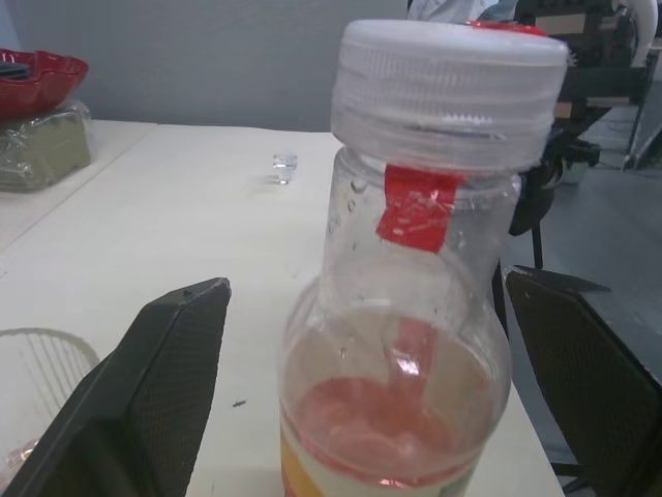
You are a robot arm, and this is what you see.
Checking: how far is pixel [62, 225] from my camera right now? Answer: 38.2cm
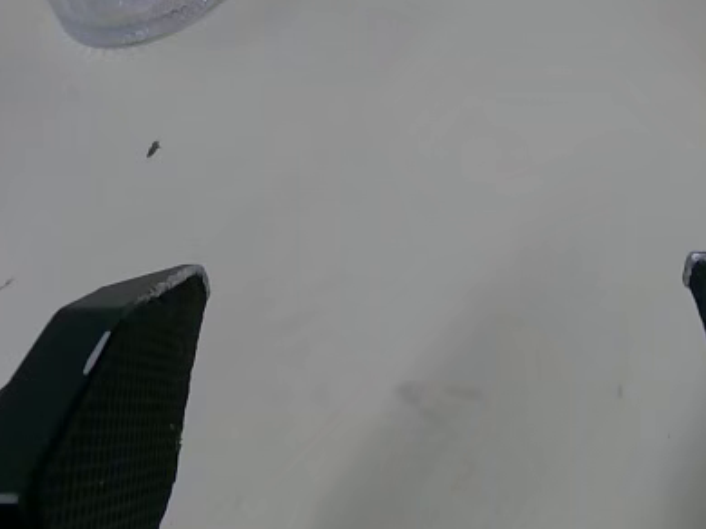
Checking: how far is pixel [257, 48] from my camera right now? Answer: 26.0cm
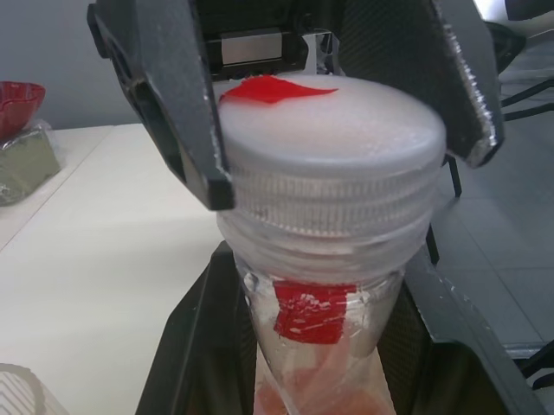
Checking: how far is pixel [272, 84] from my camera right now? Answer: 6.3cm
